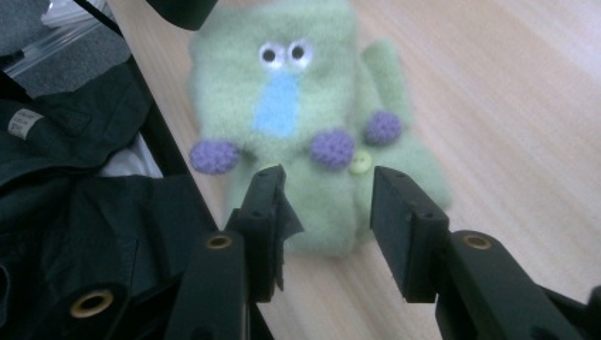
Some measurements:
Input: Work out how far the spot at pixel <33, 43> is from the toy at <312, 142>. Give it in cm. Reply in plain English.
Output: That's roughly 147.7 cm.
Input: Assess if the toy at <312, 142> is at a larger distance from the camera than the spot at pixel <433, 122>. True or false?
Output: False.
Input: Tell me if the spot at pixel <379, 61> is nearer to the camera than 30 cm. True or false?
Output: True.
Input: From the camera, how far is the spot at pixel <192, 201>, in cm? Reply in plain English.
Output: It's about 25.1 cm away.
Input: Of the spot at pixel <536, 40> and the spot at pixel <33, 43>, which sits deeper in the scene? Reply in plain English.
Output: The spot at pixel <33, 43> is the farther one.
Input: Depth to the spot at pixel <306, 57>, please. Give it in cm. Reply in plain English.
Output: Somewhere near 12.8 cm.
